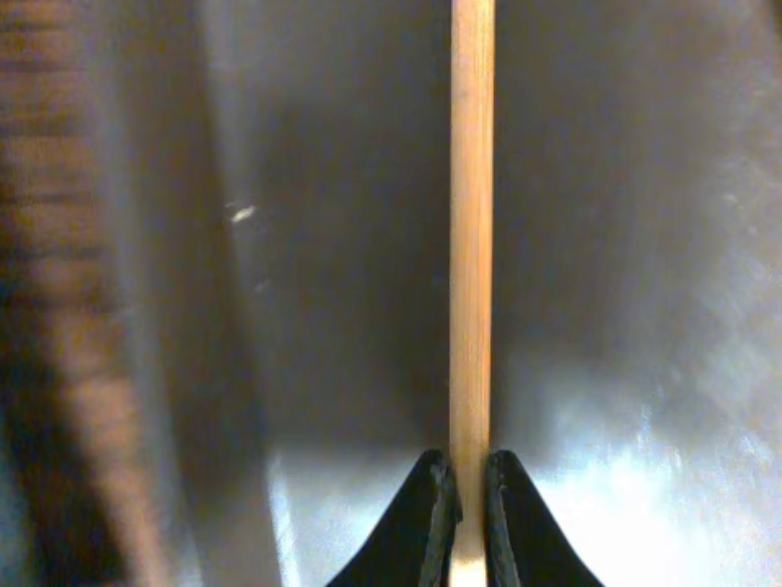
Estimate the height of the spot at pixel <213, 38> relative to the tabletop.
0.0 cm
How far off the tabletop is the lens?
9.6 cm
